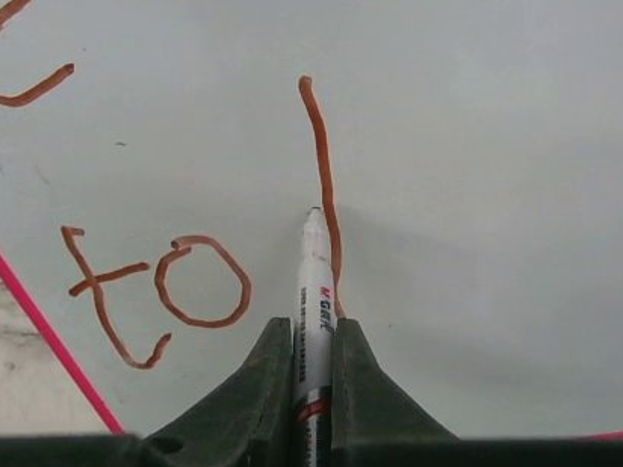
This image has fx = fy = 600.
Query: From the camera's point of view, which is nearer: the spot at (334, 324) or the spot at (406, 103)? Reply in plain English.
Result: The spot at (334, 324) sits closer.
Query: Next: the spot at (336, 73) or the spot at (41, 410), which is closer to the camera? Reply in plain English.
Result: The spot at (336, 73) is in front.
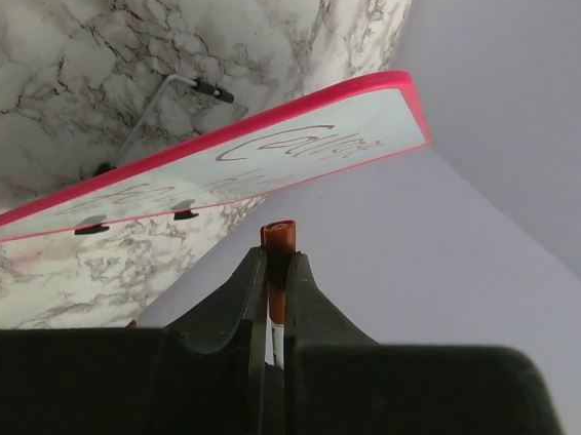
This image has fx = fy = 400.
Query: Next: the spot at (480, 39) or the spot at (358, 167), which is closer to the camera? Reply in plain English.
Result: The spot at (480, 39) is in front.
